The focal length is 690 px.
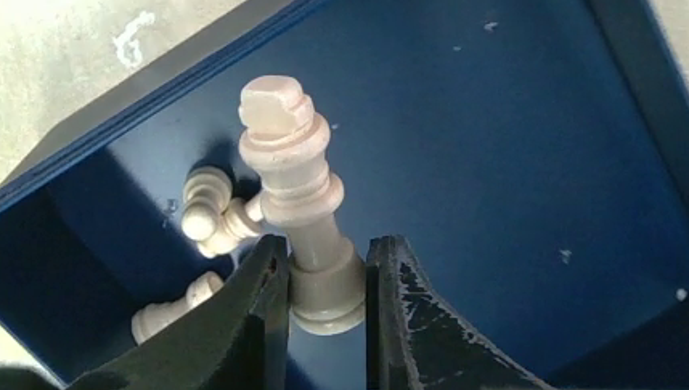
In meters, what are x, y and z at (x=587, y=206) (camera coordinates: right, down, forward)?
(0.087, 0.004, 0.245)

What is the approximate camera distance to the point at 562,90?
0.740ft

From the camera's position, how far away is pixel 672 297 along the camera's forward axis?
0.263m

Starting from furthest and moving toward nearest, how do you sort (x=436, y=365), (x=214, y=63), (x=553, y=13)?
(x=553, y=13), (x=214, y=63), (x=436, y=365)

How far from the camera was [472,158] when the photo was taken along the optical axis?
0.235 meters

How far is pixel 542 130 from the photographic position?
0.231 m

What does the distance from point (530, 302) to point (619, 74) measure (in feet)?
0.300

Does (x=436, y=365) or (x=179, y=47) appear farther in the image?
(x=179, y=47)

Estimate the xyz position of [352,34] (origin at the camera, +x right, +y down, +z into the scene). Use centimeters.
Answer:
(0.3, -5.1, 21.4)

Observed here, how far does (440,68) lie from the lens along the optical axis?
220 millimetres

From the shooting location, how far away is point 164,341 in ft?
0.268

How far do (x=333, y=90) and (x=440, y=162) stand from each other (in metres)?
0.045

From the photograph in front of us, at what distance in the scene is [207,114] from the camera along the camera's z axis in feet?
0.730

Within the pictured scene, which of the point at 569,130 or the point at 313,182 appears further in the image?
the point at 569,130

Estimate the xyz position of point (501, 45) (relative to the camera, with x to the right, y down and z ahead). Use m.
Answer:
(0.051, -0.048, 0.218)

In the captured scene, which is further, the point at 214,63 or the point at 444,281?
the point at 444,281

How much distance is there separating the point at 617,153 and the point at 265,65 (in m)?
0.125

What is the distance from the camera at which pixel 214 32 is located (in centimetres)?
19.2

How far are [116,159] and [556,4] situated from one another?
0.150m

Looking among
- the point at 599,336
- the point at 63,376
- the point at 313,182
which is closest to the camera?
the point at 313,182

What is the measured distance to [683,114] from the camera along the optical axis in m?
0.179

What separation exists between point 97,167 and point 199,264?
1.88 inches

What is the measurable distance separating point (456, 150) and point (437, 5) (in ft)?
0.164
